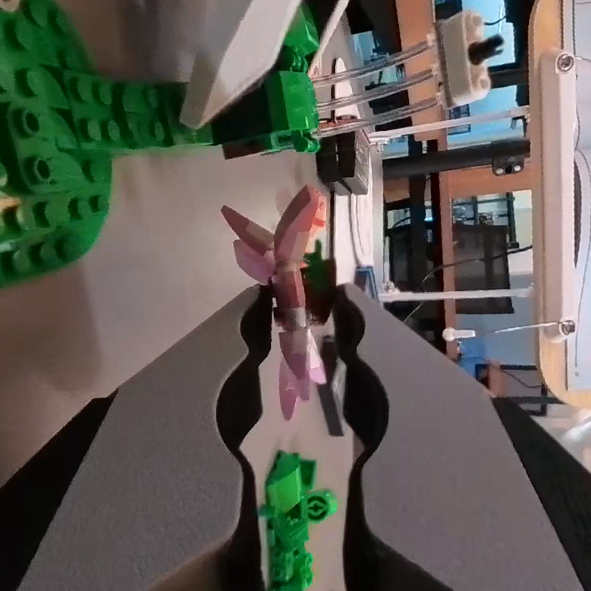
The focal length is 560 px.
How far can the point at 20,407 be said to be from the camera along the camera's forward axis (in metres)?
0.114

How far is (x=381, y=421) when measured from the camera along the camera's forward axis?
0.091 m

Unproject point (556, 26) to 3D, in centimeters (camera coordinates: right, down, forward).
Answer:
(19.0, -19.1, 41.9)

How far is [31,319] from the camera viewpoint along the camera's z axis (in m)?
0.120

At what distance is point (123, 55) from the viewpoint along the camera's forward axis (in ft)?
0.541

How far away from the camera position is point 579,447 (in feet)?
11.435

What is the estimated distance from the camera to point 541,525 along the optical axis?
70 mm

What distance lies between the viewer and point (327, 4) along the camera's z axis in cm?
19.1

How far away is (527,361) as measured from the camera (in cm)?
299.9

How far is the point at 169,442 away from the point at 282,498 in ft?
0.583

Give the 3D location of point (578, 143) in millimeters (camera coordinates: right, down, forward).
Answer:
(212, -110, 424)

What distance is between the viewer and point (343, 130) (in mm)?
345

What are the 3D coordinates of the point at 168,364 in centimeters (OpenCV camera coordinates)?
(-2.3, 1.3, 10.4)
